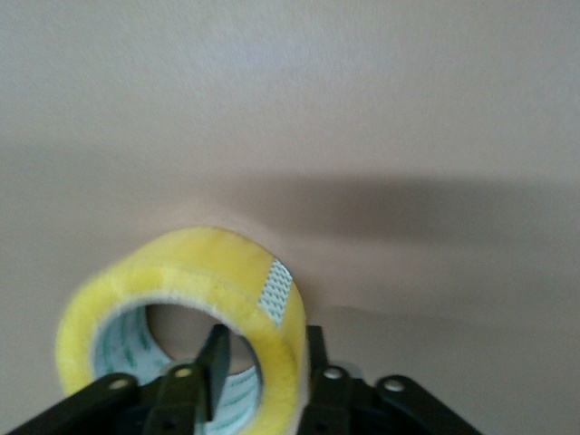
Question: depth from camera for the surface at (309, 420)
Answer in millimetres.
Answer: About 88 millimeters.

Question: Looking at this photo, what's the depth of the surface at (439, 184)? Answer in millimetres.
Answer: 169 millimeters or so.

Question: what depth is the surface at (532, 282) at
Answer in millimetres.
Answer: The surface at (532, 282) sits about 174 millimeters away.

Question: Which lies at a shorter distance from the camera: the surface at (503, 80) or the surface at (413, 409)?
Answer: It's the surface at (413, 409).

Question: Any idea how far the surface at (503, 80) is from the surface at (413, 409)? Answer in millimetres.
Answer: About 142 millimeters, straight-line.

Question: How far apart, point to point, are the surface at (309, 420) and the surface at (532, 282)? Answer in millimetres.
Answer: Best guess: 145 millimeters.

Question: I'd like the distance from the camera to the surface at (325, 115). Answer in millimetres.
Answer: Estimated at 168 millimeters.

